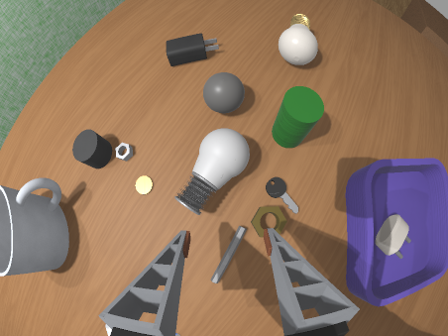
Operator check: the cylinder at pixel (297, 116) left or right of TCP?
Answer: right
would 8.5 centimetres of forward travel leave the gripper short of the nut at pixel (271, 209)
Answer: No.
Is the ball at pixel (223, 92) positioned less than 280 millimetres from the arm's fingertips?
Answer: Yes.
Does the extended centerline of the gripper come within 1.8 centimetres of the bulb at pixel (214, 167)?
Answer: No.
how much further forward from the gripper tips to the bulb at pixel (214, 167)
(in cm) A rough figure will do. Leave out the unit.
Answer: 4
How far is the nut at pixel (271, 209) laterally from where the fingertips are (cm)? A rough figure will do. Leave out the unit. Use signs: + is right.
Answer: 4
